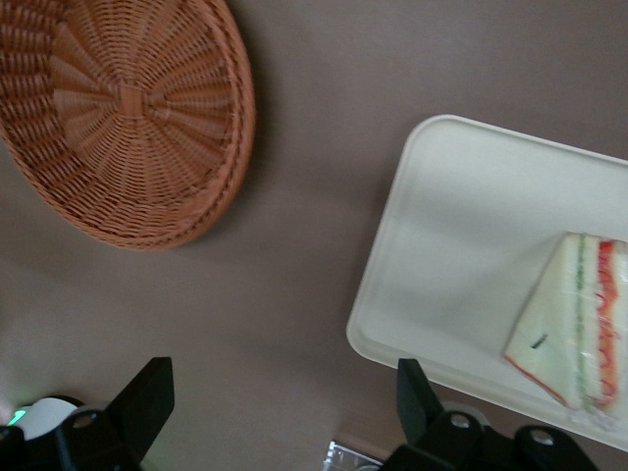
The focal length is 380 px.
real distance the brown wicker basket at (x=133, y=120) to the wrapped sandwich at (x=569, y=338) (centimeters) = 45.5
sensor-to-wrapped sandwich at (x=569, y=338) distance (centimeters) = 30.7
